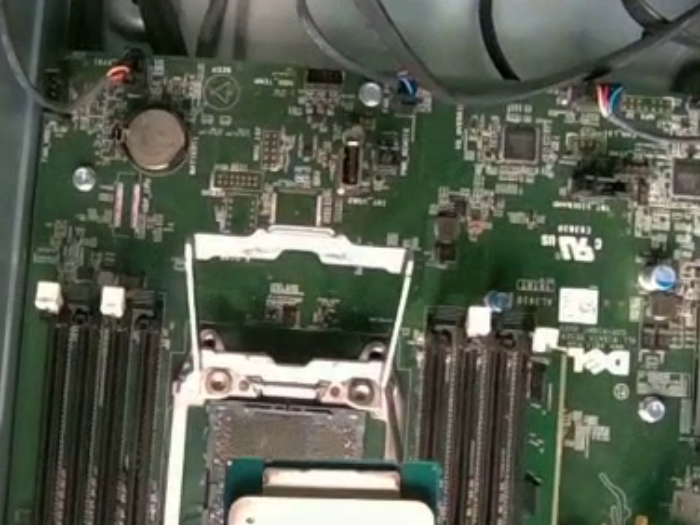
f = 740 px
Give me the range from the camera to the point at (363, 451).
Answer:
~24.4 cm
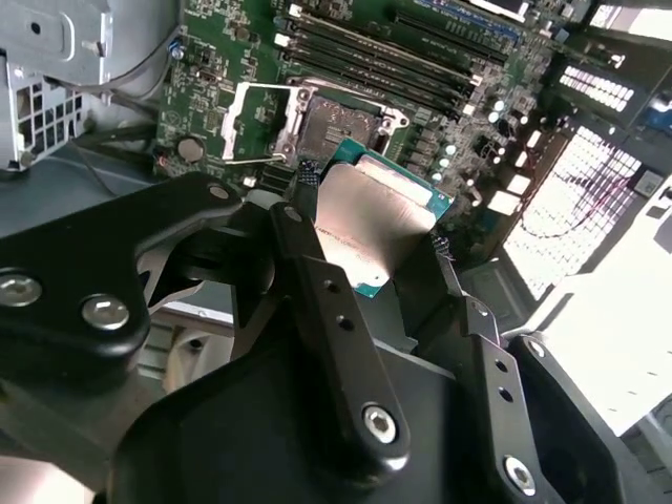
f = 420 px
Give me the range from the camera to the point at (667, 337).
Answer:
~50.2 cm
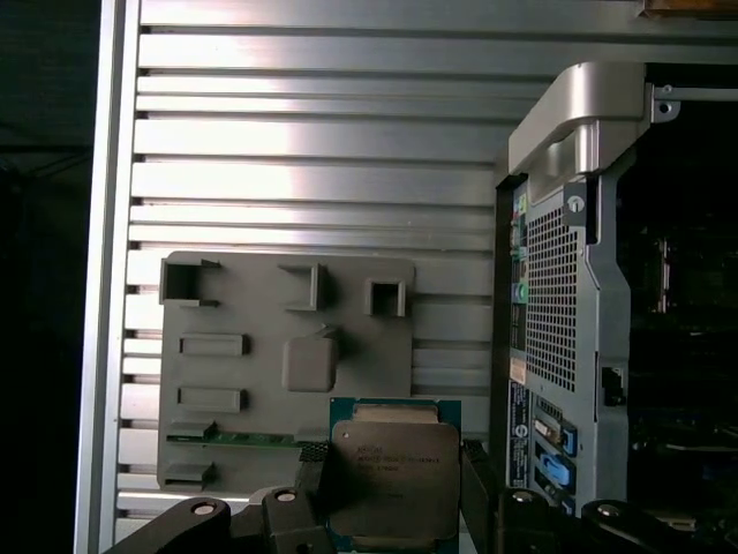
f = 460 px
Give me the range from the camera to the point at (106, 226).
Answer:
~41.2 cm
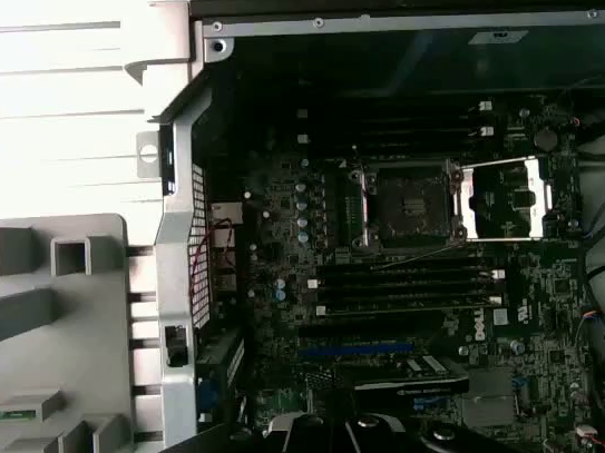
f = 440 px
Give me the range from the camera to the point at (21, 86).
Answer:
~38.1 cm
